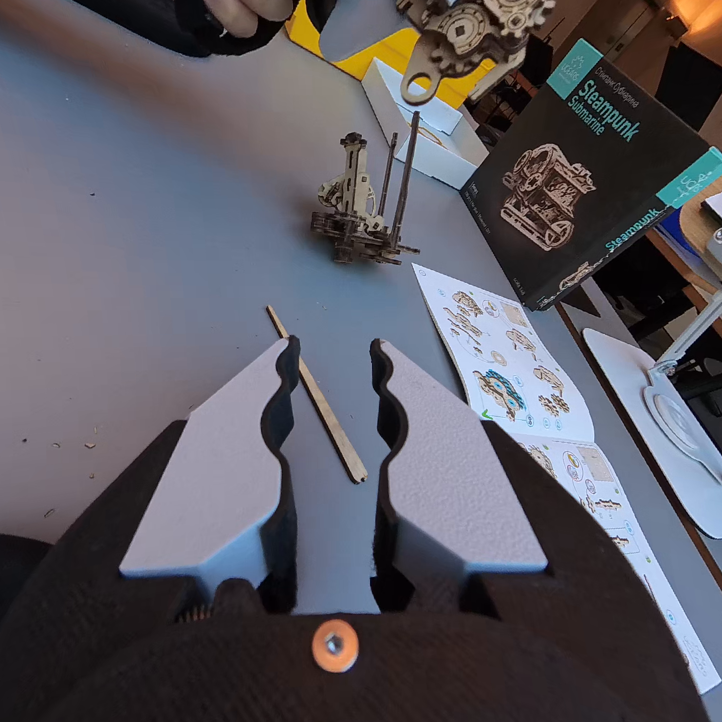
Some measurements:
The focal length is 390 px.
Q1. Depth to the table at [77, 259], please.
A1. Looks like 16.8 cm.

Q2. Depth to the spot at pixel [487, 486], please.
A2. Looks like 7.7 cm.

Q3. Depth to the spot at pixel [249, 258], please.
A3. Looks like 22.9 cm.

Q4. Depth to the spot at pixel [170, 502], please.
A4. Looks like 7.1 cm.

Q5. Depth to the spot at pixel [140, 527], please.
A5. Looks like 6.6 cm.

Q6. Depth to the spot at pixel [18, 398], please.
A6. Looks like 12.7 cm.

